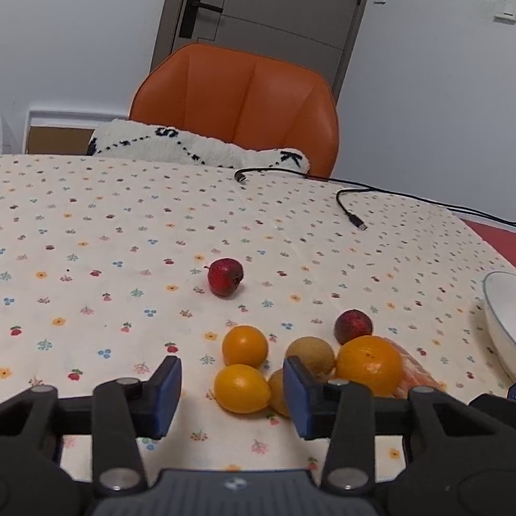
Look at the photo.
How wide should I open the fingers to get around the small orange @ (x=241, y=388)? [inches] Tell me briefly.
Somewhere near 1.1 inches.
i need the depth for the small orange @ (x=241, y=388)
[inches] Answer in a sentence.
It's 7.0 inches away.
